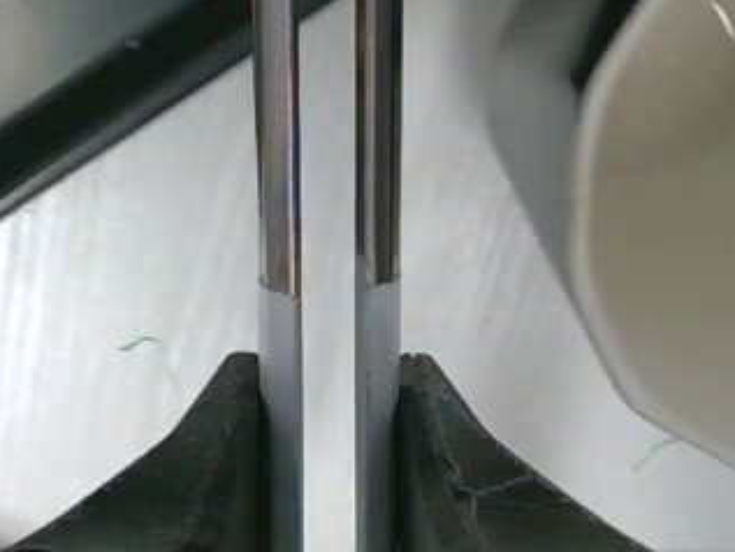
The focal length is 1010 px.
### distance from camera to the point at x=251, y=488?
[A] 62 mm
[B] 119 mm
[B] 119 mm

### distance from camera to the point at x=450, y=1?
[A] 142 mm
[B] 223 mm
[B] 223 mm

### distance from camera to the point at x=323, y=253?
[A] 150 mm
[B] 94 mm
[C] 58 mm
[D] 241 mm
[D] 241 mm

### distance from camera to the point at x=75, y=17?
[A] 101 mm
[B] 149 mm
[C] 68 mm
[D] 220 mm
[D] 220 mm

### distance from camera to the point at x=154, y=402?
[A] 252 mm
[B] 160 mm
[A] 252 mm

